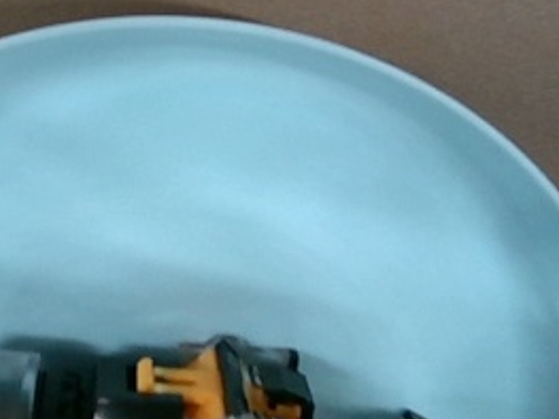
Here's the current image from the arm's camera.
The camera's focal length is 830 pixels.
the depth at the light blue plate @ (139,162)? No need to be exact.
154 mm
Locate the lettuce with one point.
no lettuce in view
